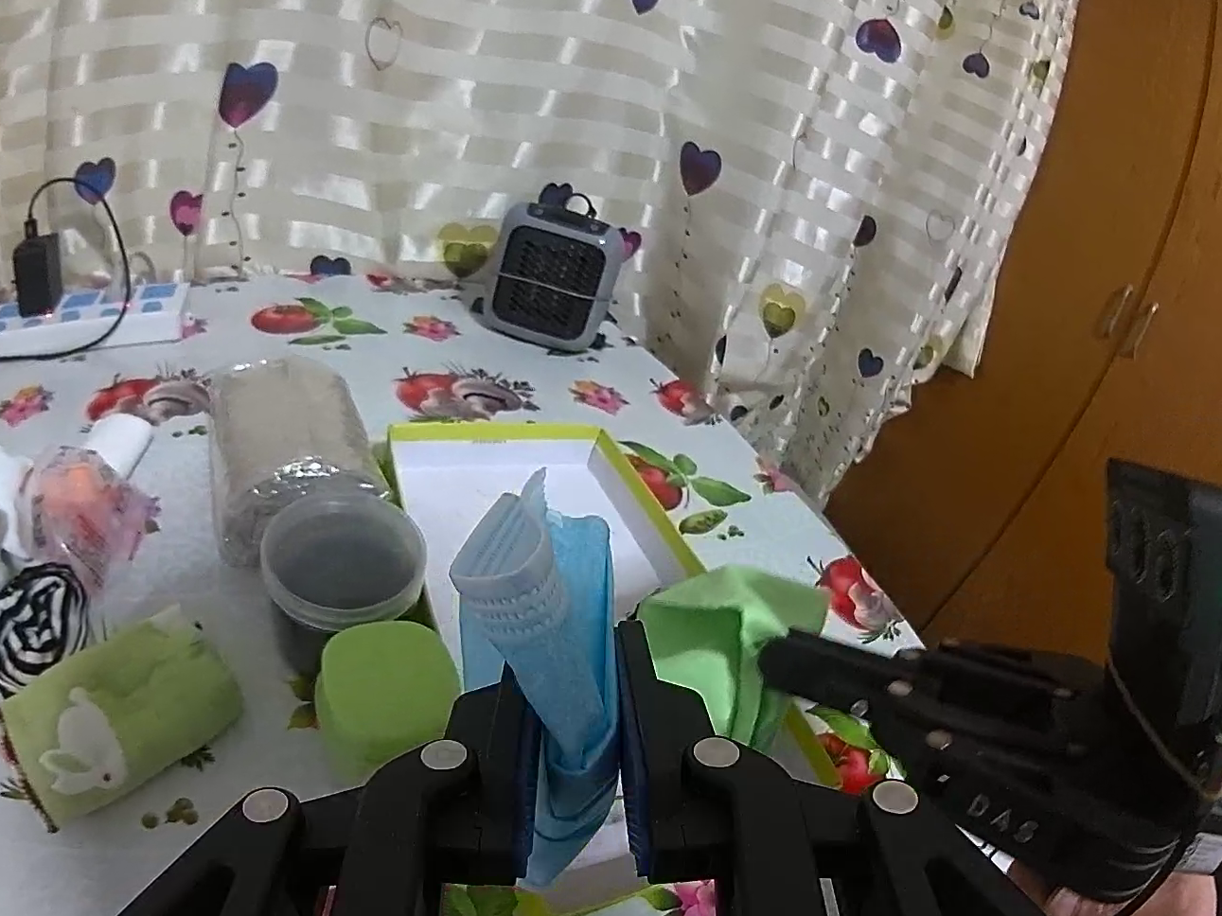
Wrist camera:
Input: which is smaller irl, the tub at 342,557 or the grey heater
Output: tub
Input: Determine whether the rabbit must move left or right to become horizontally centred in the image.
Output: right
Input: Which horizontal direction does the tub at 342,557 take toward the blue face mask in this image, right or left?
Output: right
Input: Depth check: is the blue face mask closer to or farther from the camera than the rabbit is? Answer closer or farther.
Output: closer
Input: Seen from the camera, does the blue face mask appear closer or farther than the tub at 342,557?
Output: closer
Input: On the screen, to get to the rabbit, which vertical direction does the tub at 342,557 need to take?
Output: down
